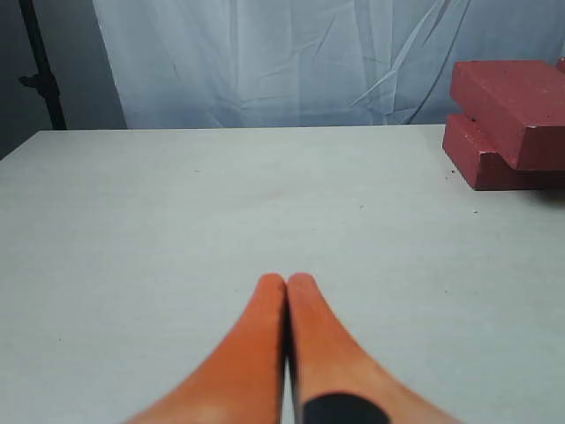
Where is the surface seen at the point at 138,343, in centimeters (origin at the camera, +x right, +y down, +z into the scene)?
(-10.8, 11.5, 33.3)

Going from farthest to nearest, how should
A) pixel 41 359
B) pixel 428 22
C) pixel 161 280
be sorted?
pixel 428 22
pixel 161 280
pixel 41 359

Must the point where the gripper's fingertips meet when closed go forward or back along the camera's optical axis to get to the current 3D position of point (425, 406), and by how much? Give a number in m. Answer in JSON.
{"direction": "back", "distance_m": 0.058}

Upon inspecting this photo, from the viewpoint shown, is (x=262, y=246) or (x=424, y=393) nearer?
(x=424, y=393)

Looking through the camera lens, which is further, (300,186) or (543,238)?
(300,186)

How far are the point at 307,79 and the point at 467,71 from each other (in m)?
0.230

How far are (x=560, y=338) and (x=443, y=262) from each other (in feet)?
0.342

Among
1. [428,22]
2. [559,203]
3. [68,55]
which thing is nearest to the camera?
[559,203]

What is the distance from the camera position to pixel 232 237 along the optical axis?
1.451ft

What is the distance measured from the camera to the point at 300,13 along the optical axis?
0.634 m

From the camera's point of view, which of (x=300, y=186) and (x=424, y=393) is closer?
(x=424, y=393)

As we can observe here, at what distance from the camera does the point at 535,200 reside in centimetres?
48.3

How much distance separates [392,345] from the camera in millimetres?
322

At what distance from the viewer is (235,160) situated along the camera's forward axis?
591mm

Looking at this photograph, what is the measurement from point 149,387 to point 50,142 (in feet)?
1.595

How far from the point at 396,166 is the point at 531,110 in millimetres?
163

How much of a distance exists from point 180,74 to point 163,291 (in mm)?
418

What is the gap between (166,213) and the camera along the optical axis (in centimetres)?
48.4

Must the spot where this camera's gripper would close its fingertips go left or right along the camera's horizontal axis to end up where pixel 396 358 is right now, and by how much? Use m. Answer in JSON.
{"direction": "right", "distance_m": 0.081}

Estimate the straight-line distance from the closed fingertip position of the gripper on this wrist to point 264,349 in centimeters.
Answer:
4.1

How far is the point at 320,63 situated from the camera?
669mm

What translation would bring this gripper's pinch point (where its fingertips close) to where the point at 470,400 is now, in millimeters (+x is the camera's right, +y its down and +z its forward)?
(121, 103, 165)

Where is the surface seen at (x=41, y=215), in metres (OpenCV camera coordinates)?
(-0.268, 0.026, 0.490)

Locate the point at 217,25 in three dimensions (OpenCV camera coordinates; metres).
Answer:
(-0.094, -0.247, 0.648)

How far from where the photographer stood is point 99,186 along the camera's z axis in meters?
0.541

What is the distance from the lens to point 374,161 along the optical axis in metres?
0.575

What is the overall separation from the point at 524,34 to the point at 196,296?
59.5 cm
